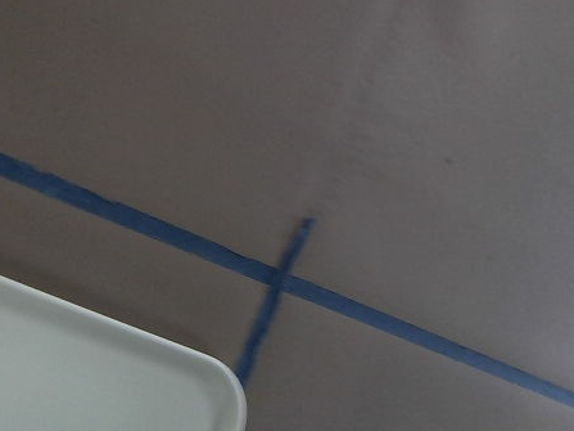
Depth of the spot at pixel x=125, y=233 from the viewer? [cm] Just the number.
29.1
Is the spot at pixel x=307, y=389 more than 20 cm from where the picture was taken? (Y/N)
Y
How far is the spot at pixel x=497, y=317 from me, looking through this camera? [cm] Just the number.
36.8
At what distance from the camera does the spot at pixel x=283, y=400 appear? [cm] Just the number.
31.1
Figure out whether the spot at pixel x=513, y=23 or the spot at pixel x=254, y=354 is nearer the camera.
spot at pixel x=254, y=354
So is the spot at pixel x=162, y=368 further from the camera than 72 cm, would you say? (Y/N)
N
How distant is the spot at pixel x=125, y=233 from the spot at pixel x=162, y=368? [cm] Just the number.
6.7
